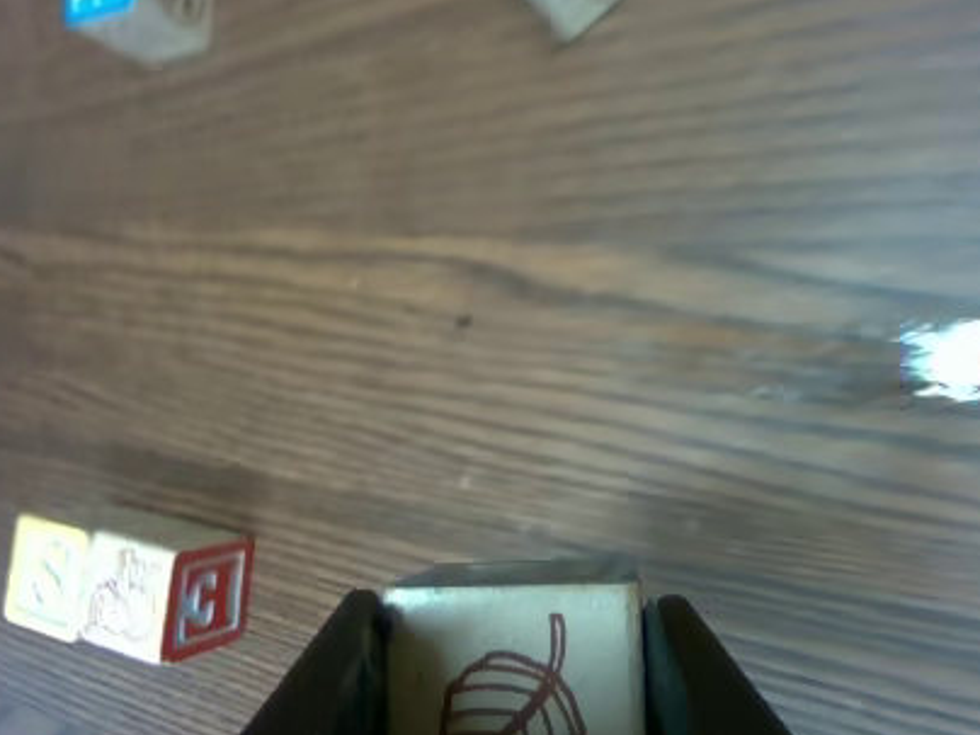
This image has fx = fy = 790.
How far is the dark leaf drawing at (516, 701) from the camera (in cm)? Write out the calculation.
True span ≈ 1.4 cm
Edges: (445, 701), (576, 701)
Span in pixels = 576 - 445 = 131 px
Distance from the camera = focal length * true span / span in pixels = 790 * 1.4 / 131 = 8.4 cm
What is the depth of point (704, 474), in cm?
18.2
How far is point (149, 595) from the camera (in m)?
0.204
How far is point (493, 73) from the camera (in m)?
0.214
